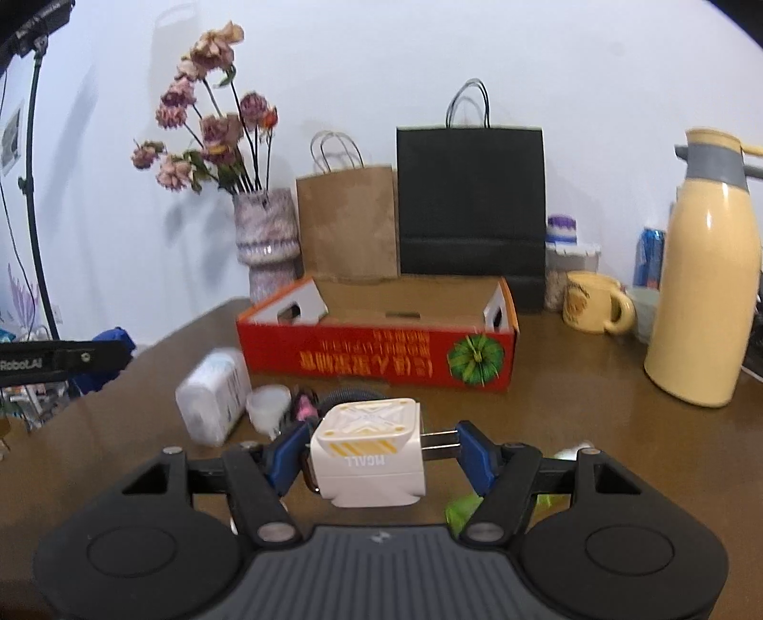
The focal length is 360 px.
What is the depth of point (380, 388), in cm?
38.3
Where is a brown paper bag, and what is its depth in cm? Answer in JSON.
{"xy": [348, 210], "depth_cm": 64.1}
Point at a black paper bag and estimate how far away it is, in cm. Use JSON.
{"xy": [470, 186], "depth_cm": 53.2}
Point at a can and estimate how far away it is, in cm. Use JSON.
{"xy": [650, 248], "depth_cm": 54.0}
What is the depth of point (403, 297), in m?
0.583
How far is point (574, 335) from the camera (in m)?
0.484
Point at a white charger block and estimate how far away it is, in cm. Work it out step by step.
Location: (364, 446)
Opposite edges: (311, 458), (420, 450)
Apparent size = √((420 − 311)² + (458 − 450)²) = 109 px
Physical size ≈ 3.7 cm
Distance = focal length × physical size / apparent size = 360 × 3.7 / 109 = 12.2 cm
